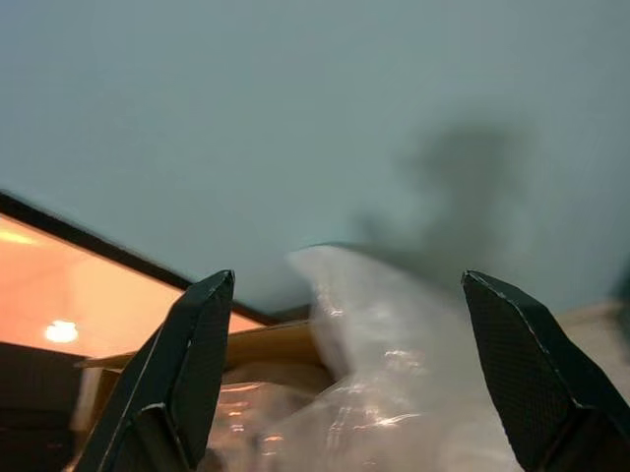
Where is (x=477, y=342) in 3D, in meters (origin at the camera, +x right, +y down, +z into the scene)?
(0.044, 0.030, 0.107)

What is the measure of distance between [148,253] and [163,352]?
0.938 feet

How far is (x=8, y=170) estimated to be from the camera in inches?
9.39

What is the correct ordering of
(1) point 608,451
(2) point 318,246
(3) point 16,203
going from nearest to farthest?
(1) point 608,451 → (3) point 16,203 → (2) point 318,246

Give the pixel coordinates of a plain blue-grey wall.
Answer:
(295, 128)

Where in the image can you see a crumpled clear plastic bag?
(394, 345)

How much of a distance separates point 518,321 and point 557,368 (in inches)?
0.55

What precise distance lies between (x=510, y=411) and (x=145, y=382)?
0.076m

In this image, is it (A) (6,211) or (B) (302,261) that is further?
(B) (302,261)

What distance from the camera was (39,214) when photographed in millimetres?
276

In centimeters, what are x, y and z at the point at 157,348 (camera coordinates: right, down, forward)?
(-3.0, 2.3, 7.6)

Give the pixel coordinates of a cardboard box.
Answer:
(267, 345)

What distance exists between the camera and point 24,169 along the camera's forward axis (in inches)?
9.43

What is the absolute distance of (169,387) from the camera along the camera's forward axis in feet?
0.226

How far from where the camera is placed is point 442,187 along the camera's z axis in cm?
31.5

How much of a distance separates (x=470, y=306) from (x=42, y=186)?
0.865 ft

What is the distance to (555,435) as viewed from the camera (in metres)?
0.071

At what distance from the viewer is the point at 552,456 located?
74mm

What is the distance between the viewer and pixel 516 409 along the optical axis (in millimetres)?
84

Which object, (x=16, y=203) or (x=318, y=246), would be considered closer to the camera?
(x=16, y=203)
